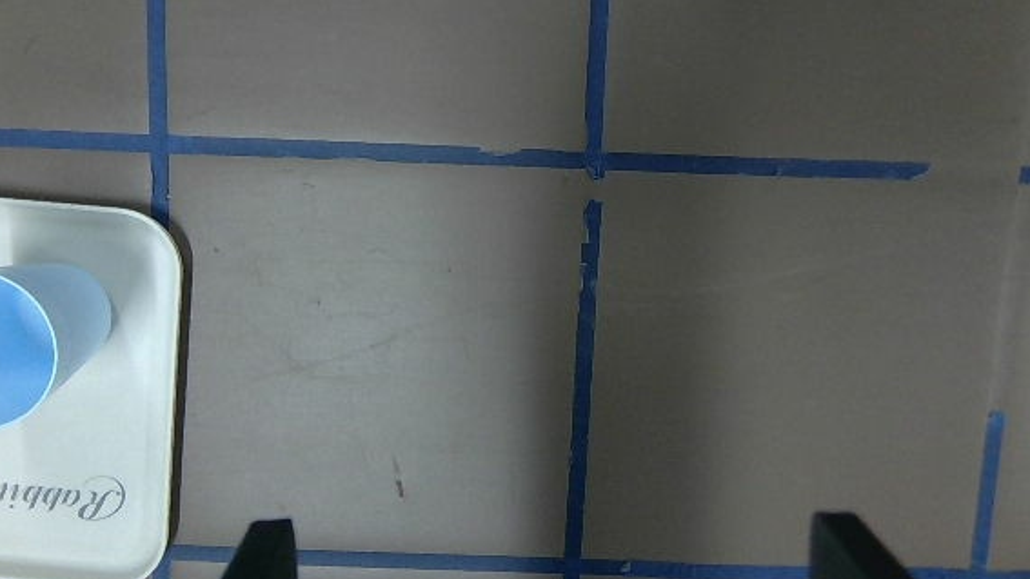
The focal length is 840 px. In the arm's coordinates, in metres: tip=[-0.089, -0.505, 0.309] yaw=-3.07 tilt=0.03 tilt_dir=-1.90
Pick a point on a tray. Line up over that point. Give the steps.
Tray: at (55, 500)
Going straight down, the gripper lands at: (502, 287)
Offset right in the image ≈ -0.262 m
Offset up in the image ≈ -0.120 m
Image right, in the arm's axes = (cos(yaw), sin(yaw)) = (cos(-3.07), sin(-3.07)) = (-0.997, -0.072)
Image up, in the arm's axes = (-sin(yaw), cos(yaw)) = (0.072, -0.997)
Move = offset right * image right + offset up * image up = -0.262 * (-0.997, -0.072) + (-0.120) * (0.072, -0.997) = (0.253, 0.139) m
Goal = tip + move = (-0.089, -0.505) + (0.253, 0.139) = (0.164, -0.366) m
Distance to move = sqrt(0.253^2 + 0.139^2) = 0.289 m
Lined up already (within 0.02 m)? 0.289 >= 0.02, so no
